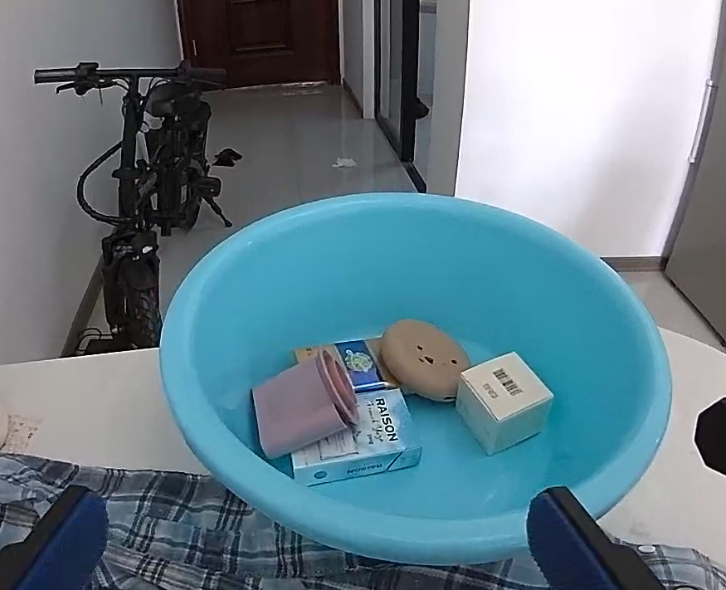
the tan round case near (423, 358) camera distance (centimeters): 38.6
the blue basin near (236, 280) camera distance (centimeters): 34.1
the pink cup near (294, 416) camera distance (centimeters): 31.5
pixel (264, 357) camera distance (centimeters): 36.6
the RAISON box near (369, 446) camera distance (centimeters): 32.5
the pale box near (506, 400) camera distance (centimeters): 33.4
